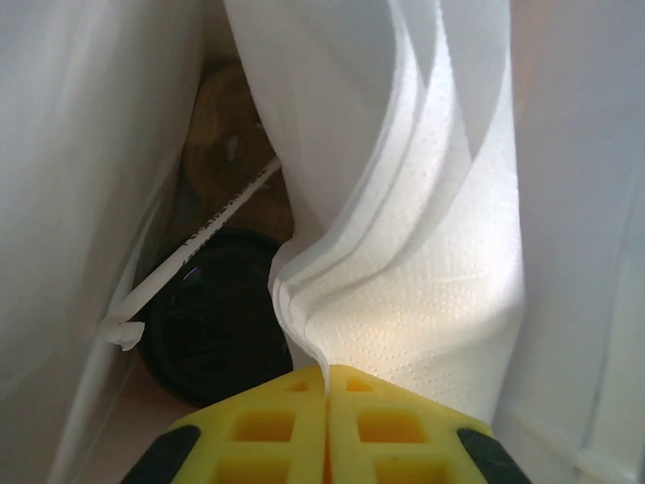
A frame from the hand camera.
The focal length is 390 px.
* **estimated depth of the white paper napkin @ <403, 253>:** 3.4 in
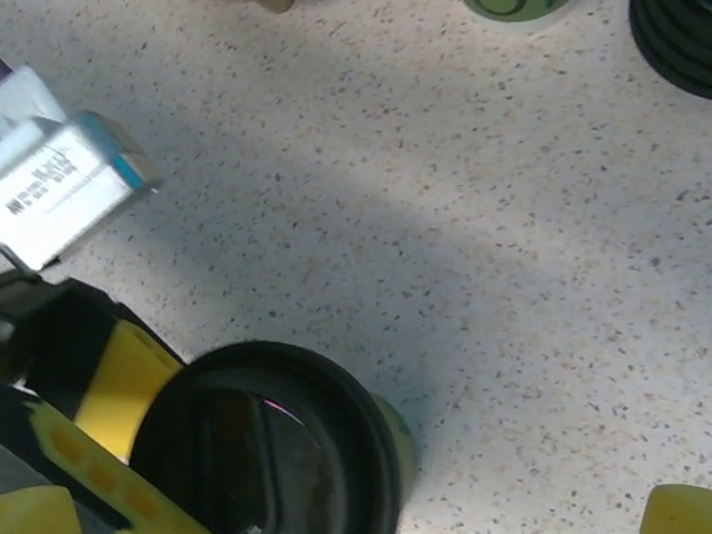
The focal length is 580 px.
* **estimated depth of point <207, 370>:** 6.7 in
